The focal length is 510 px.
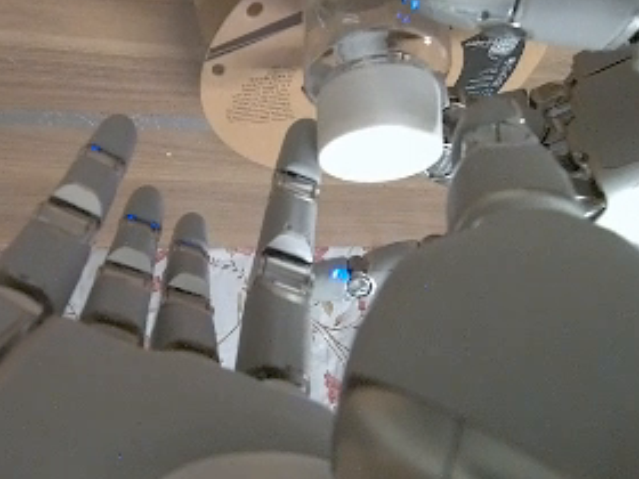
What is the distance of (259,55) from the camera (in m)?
0.265

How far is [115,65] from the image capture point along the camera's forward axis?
338 millimetres

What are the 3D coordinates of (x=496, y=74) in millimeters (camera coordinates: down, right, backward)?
(-90, 101, -318)

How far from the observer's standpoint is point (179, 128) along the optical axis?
41.7cm

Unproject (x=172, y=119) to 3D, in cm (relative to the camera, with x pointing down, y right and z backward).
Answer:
(-9.2, -12.3, -40.4)

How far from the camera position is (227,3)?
304 millimetres

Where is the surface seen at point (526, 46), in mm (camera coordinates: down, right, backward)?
(-99, 111, -301)

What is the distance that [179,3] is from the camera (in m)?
0.305

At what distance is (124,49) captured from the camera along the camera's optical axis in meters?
0.326

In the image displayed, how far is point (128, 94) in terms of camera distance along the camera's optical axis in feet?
1.204

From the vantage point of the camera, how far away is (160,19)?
31.3 centimetres

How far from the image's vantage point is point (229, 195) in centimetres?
53.4
